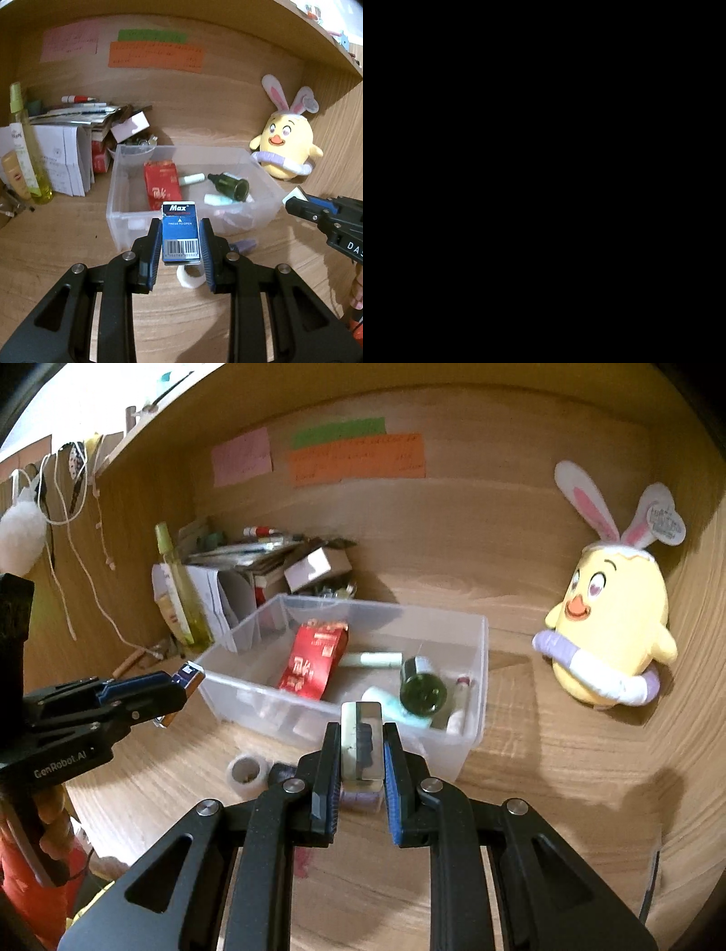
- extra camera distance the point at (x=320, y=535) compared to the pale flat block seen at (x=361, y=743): 299 mm
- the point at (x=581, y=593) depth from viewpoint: 211 mm
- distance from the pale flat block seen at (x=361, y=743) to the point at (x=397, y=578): 338 mm
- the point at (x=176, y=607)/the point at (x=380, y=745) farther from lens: the point at (x=176, y=607)
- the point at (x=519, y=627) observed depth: 359 mm
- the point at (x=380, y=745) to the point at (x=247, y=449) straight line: 502 mm
